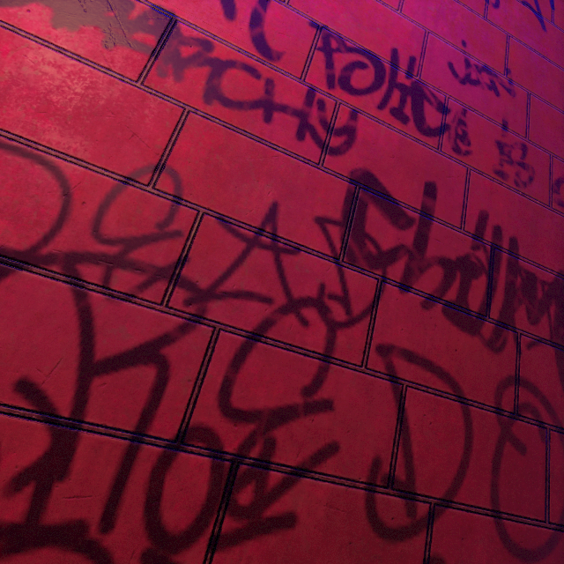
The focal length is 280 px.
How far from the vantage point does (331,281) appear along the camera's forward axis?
1.47 metres

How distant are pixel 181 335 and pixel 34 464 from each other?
2.13ft

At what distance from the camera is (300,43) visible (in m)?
1.74

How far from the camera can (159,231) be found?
4.20ft

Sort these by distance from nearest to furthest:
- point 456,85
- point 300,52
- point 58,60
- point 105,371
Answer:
point 105,371, point 58,60, point 300,52, point 456,85

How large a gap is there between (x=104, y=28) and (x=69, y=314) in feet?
4.66

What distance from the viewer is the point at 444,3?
7.29 ft

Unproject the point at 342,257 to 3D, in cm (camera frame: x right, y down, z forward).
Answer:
(32, -13, 151)

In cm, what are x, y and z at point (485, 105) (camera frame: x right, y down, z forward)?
(151, -132, 210)

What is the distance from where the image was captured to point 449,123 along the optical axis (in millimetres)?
1956

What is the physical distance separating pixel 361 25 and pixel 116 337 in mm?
2430

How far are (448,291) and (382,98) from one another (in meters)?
1.30

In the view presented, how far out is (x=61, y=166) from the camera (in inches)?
48.2

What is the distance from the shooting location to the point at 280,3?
5.76 ft

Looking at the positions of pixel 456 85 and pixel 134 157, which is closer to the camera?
pixel 134 157

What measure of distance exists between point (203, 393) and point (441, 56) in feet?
9.05

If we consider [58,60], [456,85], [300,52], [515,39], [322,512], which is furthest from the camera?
[515,39]

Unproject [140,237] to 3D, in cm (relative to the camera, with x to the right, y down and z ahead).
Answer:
(-63, -20, 125)

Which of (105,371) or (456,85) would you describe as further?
(456,85)

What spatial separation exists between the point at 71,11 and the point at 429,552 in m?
3.11

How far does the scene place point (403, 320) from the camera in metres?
1.54

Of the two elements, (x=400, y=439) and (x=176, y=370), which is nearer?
(x=176, y=370)

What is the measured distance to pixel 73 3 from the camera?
4.56 feet
